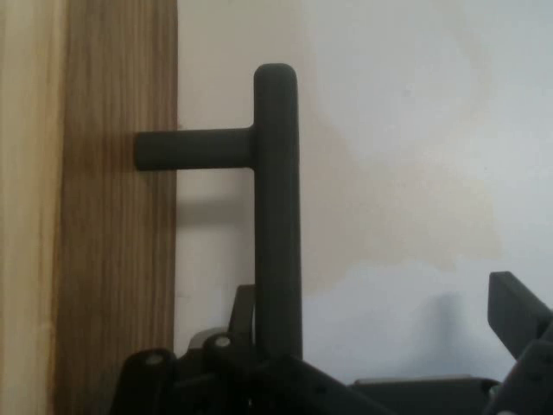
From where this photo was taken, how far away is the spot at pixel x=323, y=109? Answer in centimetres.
Estimated at 24.2 cm.
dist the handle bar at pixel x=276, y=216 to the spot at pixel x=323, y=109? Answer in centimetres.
10.4 cm or so.
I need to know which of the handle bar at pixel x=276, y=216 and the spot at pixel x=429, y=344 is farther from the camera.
The spot at pixel x=429, y=344 is the farther one.
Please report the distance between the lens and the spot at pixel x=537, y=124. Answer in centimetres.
The depth is 23.2 cm.
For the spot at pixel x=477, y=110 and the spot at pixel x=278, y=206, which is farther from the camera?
The spot at pixel x=477, y=110, by depth.
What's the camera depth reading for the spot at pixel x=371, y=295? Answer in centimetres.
The spot at pixel x=371, y=295 sits about 22.8 cm away.
